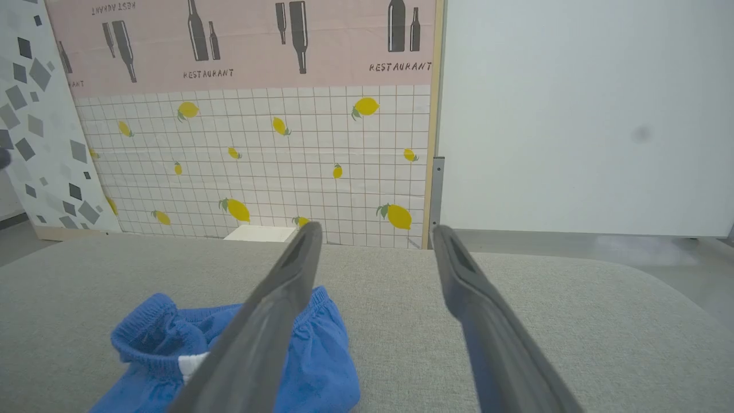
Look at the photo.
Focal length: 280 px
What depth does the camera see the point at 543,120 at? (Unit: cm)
91 centimetres

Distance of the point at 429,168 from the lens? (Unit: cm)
88 centimetres

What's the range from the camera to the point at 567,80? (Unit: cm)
86 centimetres

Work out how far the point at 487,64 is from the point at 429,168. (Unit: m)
0.37 metres

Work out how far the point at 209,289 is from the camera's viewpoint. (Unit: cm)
36 centimetres

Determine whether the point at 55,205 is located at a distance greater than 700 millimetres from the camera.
yep

